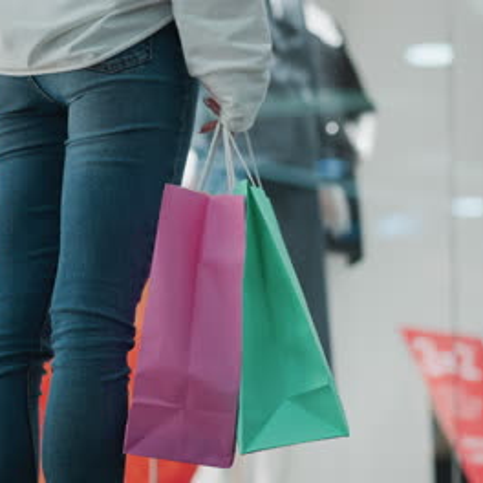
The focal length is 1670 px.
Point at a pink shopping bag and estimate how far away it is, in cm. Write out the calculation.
Position in the image: (191, 332)
Edge pixels: (180, 460), (202, 193)
Span in the image = √((202 - 180)² + (460 - 193)²) = 268 px
True span ≈ 38.4 cm
Distance = focal length × true span / span in the image = 1670 × 38.4 / 268 = 239.3 cm
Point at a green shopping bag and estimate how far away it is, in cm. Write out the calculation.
Position in the image: (280, 346)
Edge pixels: (257, 187), (295, 443)
Span in the image = √((295 - 257)² + (443 - 187)²) = 259 px
True span ≈ 37.8 cm
Distance = focal length × true span / span in the image = 1670 × 37.8 / 259 = 243.7 cm
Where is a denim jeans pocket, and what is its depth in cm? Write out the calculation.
Position in the image: (125, 59)
Edge pixels: (88, 70), (150, 48)
Span in the image = √((150 - 88)² + (70 - 48)²) = 66 px
True span ≈ 9.6 cm
Distance = focal length × true span / span in the image = 1670 × 9.6 / 66 = 242.9 cm
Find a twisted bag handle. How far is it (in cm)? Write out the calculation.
Position in the image: (229, 160)
Edge pixels: (214, 128), (260, 187)
Span in the image = √((260 - 214)² + (187 - 128)²) = 75 px
True span ≈ 11.4 cm
Distance = focal length × true span / span in the image = 1670 × 11.4 / 75 = 253.8 cm
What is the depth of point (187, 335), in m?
2.412
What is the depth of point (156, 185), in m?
2.445
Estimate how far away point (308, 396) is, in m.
2.436
